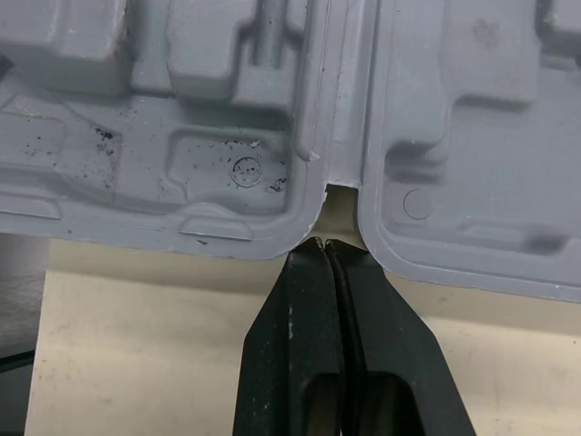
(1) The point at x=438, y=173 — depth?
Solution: 10.1 centimetres
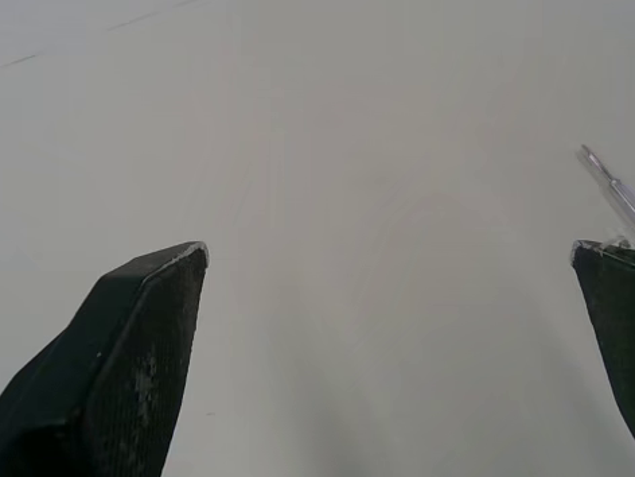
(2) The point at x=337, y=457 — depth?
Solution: 18.0 centimetres
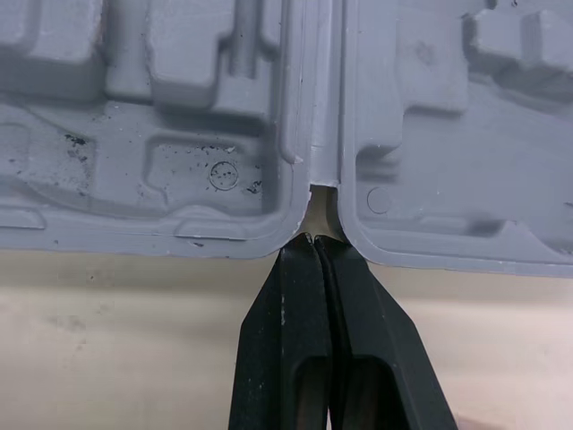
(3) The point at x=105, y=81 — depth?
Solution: 9.1 centimetres
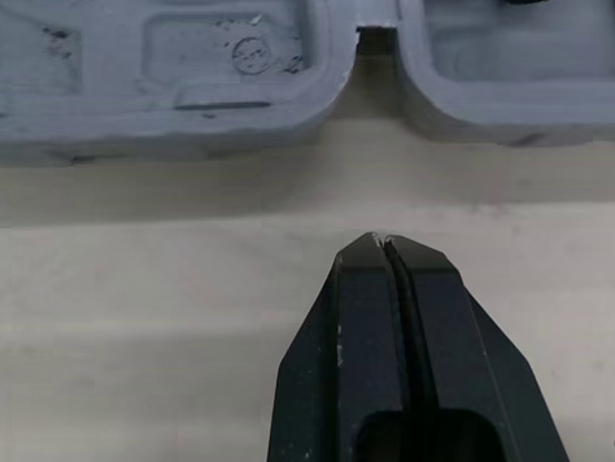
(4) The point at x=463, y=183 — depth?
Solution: 10.2 centimetres
